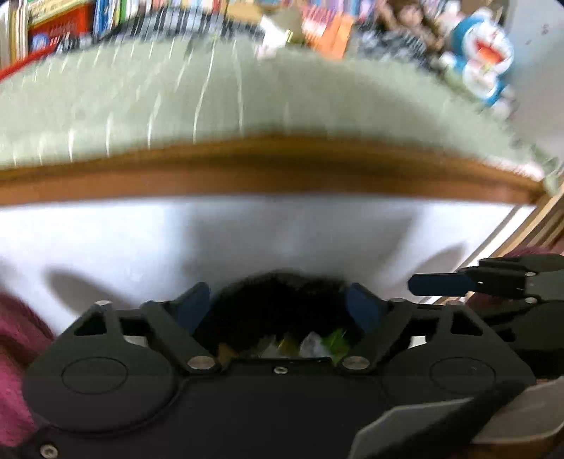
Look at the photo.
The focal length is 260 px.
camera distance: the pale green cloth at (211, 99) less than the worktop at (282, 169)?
yes
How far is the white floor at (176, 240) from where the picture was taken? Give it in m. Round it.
roughly 0.28 m
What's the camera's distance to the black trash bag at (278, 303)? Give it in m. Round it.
roughly 0.38 m
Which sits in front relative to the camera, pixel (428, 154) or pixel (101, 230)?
pixel (428, 154)
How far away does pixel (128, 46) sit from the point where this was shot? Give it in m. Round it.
roughly 0.28 m
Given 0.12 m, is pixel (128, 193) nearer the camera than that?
no
